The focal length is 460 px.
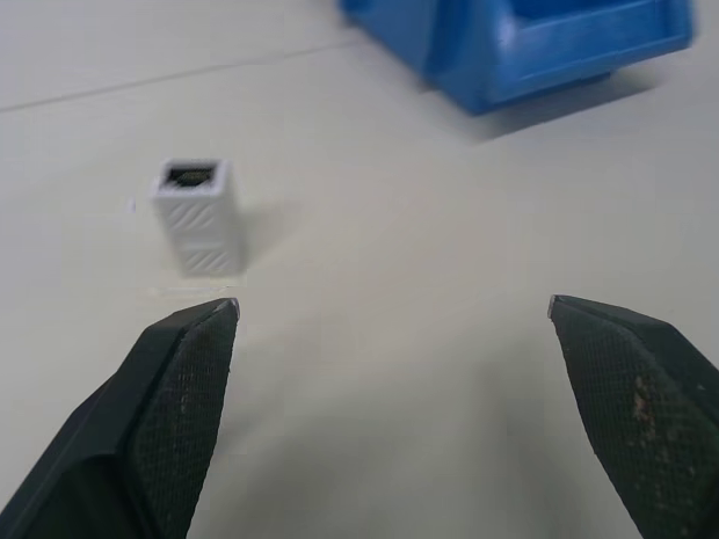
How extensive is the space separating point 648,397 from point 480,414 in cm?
5.4

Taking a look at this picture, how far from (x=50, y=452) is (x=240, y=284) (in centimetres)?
9.3

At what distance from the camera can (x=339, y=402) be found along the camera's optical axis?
11.5cm

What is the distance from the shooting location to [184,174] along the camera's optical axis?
136mm

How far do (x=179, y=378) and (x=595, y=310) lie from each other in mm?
74

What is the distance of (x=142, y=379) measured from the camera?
65mm

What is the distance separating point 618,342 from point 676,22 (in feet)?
0.731

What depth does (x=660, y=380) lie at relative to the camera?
65 mm

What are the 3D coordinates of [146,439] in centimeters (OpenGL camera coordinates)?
(-2.8, -2.3, -6.0)

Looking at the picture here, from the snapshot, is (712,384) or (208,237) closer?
(712,384)

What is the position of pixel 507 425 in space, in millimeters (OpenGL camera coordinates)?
(37, -39, -114)

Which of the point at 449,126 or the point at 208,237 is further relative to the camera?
the point at 449,126

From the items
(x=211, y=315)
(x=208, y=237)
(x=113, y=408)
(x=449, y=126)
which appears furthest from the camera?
(x=449, y=126)

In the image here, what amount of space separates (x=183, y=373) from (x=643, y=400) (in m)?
0.071

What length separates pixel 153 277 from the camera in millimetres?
148

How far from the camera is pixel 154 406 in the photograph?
6.3cm

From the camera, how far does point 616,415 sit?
0.075 meters

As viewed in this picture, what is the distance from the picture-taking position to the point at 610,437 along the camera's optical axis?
3.01 inches

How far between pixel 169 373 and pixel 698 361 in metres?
0.079

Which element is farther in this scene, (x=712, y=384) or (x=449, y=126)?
(x=449, y=126)

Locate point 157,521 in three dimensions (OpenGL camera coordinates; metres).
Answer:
(-0.027, -0.034, -0.061)

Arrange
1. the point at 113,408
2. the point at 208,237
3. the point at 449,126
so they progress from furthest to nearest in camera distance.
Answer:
1. the point at 449,126
2. the point at 208,237
3. the point at 113,408

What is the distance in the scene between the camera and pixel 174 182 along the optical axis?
13.5 centimetres
